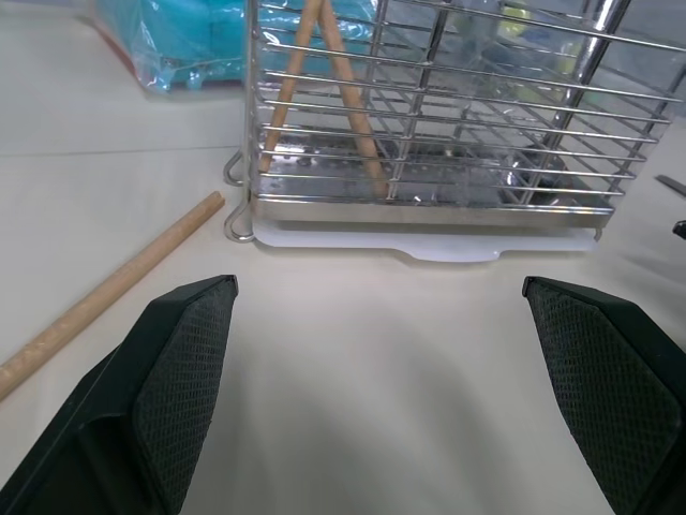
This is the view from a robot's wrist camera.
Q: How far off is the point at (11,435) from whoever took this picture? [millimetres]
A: 115 millimetres.
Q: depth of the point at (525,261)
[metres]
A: 0.235 metres.
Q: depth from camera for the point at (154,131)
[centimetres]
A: 27.9 centimetres.
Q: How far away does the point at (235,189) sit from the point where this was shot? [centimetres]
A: 24.0 centimetres.
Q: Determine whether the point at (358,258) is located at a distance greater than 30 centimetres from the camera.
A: No.
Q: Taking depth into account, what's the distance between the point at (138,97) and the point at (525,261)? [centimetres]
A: 29.7 centimetres.
